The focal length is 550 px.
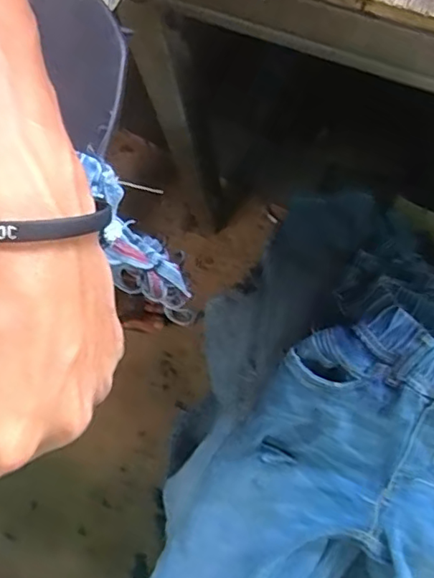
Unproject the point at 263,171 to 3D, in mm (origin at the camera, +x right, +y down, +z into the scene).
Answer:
(97, -246, 1104)

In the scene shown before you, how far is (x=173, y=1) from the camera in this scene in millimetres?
399

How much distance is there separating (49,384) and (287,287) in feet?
1.641

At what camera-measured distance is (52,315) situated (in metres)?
0.222

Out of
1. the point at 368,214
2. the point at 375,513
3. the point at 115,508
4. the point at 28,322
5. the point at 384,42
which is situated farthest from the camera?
the point at 115,508

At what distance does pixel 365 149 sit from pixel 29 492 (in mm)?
901

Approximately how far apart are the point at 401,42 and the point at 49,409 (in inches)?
12.18

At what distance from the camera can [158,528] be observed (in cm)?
106.0

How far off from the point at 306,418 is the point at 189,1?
0.381 meters

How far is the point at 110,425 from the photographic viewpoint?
107.6cm

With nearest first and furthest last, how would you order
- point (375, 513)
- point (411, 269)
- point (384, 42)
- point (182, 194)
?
point (384, 42), point (375, 513), point (411, 269), point (182, 194)

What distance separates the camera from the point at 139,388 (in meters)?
1.083

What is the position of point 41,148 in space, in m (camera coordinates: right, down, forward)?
(-0.073, -0.059, 0.225)

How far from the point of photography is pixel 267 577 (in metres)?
0.588

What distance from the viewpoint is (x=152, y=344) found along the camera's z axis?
1076 millimetres

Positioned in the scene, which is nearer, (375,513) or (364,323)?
(364,323)

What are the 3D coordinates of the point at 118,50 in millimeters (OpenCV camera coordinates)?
(-51, -124, 271)

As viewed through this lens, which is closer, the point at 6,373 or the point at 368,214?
the point at 6,373

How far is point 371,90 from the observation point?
92.7 cm

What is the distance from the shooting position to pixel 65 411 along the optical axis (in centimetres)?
23.4

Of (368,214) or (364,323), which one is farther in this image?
(368,214)

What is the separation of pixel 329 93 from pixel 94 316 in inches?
33.82

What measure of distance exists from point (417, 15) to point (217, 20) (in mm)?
161
